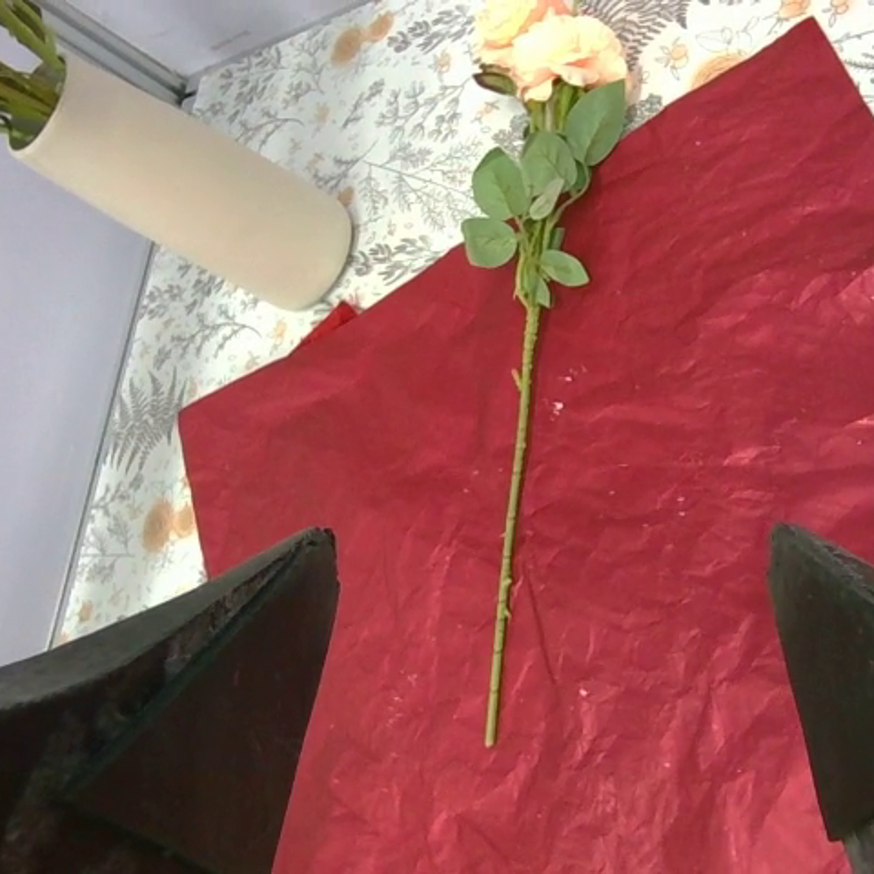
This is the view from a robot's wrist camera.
Operator: In photo terms, if a rope tied to the paper at (787, 381) is pulled leftwards, does the paper at (787, 381) move toward the centre or away from the centre?
Robot: toward the centre
Operator: Turning the image 90 degrees counterclockwise, in which half would the paper at (787, 381) land, top or bottom?
Robot: top
